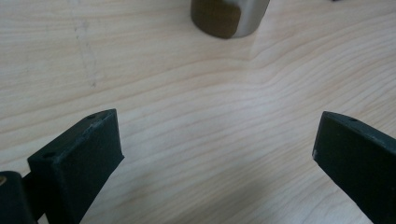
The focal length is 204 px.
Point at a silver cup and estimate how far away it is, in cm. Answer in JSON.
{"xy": [229, 15], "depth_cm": 15.8}
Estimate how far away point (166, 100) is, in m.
0.14
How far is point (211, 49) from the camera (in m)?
0.17
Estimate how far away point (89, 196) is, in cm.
6.7
